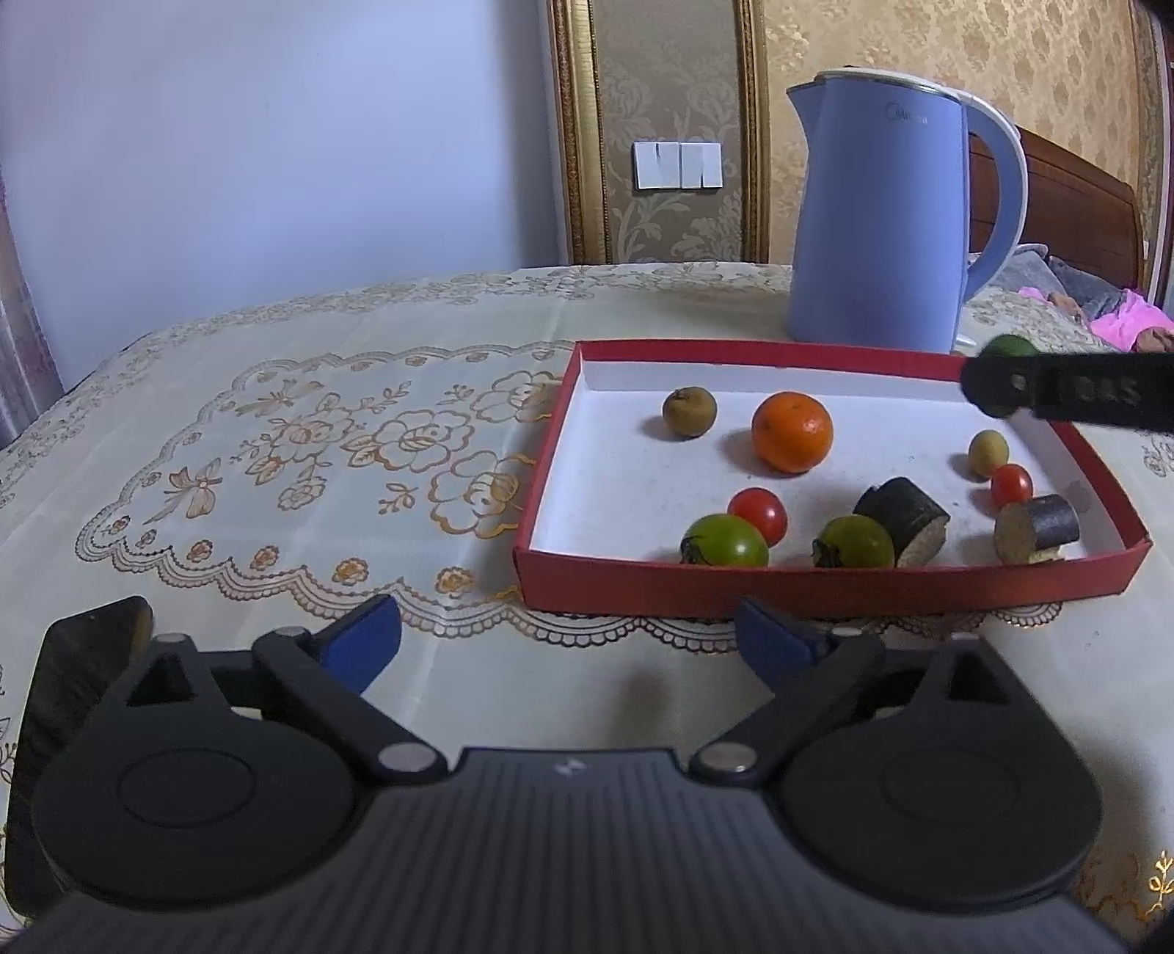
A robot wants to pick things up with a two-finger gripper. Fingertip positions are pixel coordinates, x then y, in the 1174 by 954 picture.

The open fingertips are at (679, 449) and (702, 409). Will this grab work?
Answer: Yes

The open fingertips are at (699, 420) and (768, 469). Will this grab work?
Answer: No

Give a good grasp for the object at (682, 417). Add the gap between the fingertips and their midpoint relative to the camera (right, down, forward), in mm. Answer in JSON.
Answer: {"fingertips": [[652, 425], [726, 432]], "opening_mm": 42, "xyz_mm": [67, -21, 299]}

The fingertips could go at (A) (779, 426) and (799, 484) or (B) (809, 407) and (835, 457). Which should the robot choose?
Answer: A

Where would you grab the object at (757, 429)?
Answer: [[737, 469], [837, 439]]

